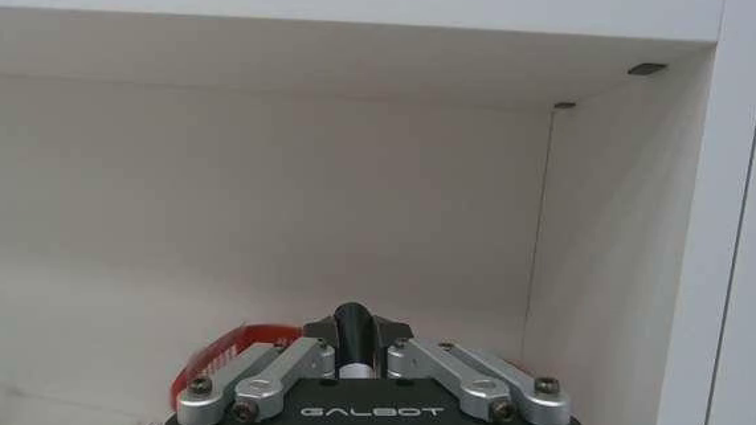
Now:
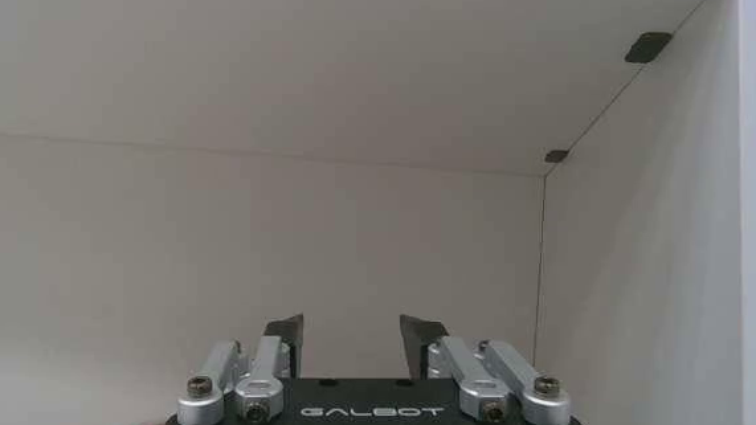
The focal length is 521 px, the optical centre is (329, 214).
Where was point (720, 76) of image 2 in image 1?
[690, 128]
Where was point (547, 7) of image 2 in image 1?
[567, 50]
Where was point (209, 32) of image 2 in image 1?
[277, 45]
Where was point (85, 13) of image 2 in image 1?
[170, 34]
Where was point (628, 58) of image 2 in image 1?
[629, 72]
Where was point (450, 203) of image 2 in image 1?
[469, 136]
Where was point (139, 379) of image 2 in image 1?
[211, 287]
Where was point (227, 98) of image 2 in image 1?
[278, 70]
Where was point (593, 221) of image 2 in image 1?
[589, 179]
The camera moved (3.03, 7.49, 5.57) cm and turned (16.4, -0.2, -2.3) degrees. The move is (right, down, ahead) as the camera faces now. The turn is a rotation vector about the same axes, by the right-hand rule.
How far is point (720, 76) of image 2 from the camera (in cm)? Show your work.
Match in image 1: (690, 128)
Lens distortion: small
Without the rotation = (690, 128) rotated by (-16.4, 0.2, 2.3) degrees = (692, 293)
Parallax in y = 293 − 76 = 217 px
Pixels from centre = 293 − 214 = 79 px
Depth = (focal length × move down − pixels from centre × move ahead) ÷ parallax = (521 × 7.49 − 79 × 5.57) ÷ 217 = (3902.29 − 440.03) ÷ 217 = 3462.26 ÷ 217 = 16.0 cm
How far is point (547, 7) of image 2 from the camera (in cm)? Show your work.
Match in image 1: (567, 50)
Lens distortion: small
Without the rotation = (567, 50) rotated by (-16.4, 0.2, 2.3) degrees = (562, 213)
Parallax in y = 213 − 7 = 206 px
Pixels from centre = 213 − 214 = -1 px
Depth = (focal length × move down − pixels from centre × move ahead) ÷ parallax = (521 × 7.49 − (-1) × 5.57) ÷ 206 = (3902.29 − (-5.57)) ÷ 206 = 3907.86 ÷ 206 = 19.0 cm
